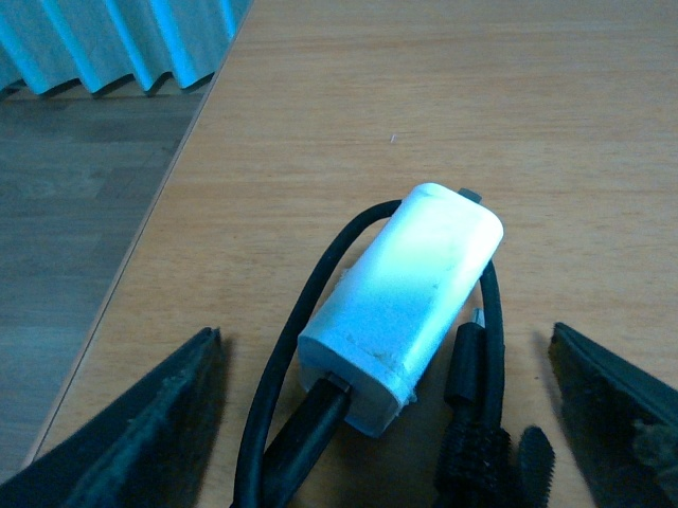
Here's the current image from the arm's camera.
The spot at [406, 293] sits 80 millimetres from the camera.
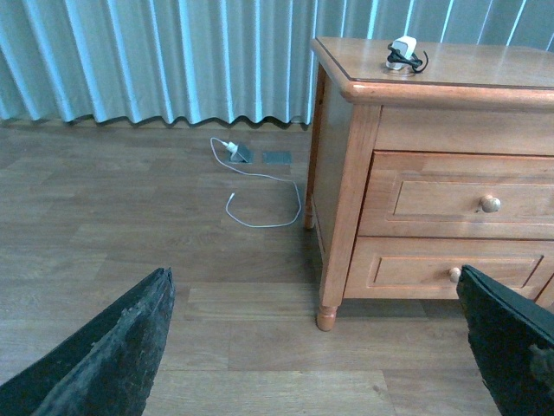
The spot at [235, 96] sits 1598 millimetres from the camera.
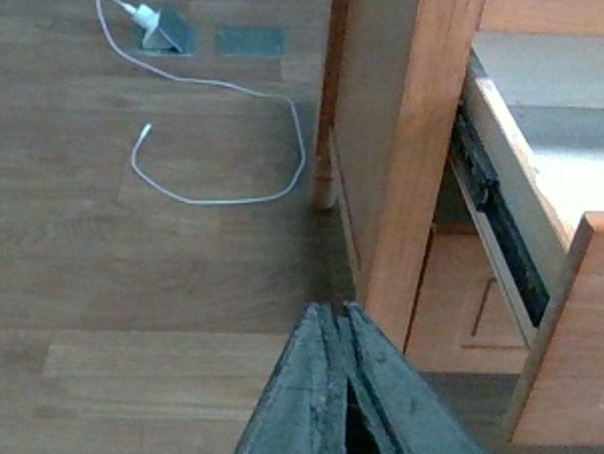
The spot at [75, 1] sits 1482 millimetres from the camera.
